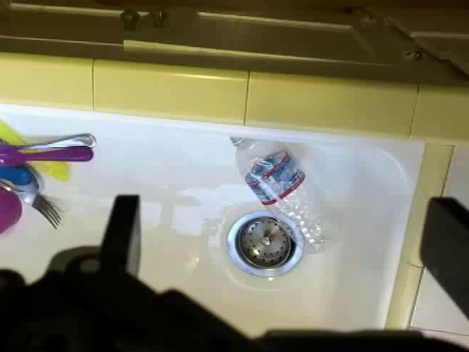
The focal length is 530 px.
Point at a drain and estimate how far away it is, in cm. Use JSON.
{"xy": [263, 249], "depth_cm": 76.9}
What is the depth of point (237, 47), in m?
0.634
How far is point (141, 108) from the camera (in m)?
0.526
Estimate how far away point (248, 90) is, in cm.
50.3
